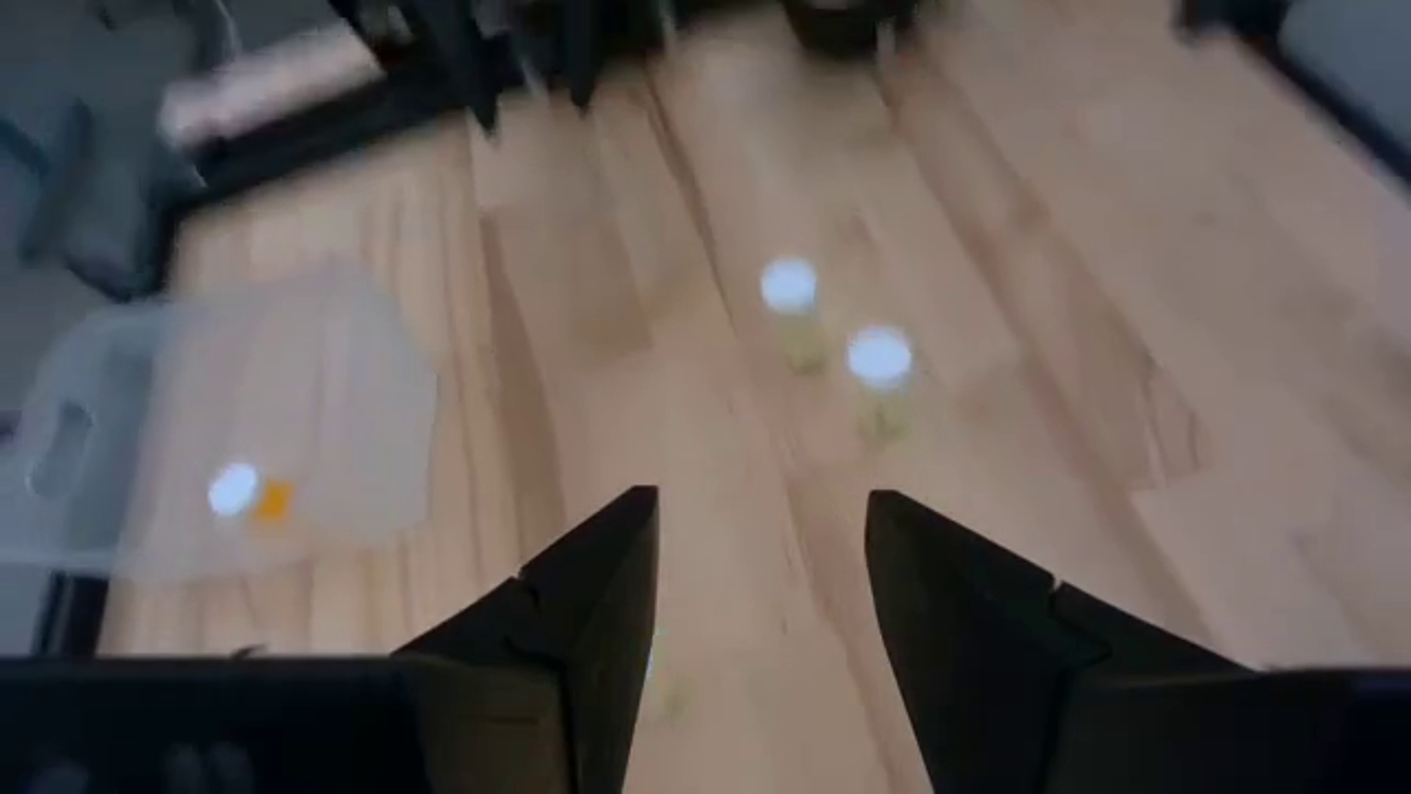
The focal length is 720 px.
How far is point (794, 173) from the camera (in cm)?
45.4
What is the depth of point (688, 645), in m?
0.324
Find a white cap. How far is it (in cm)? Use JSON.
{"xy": [878, 351], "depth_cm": 30.6}
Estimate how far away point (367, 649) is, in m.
0.355
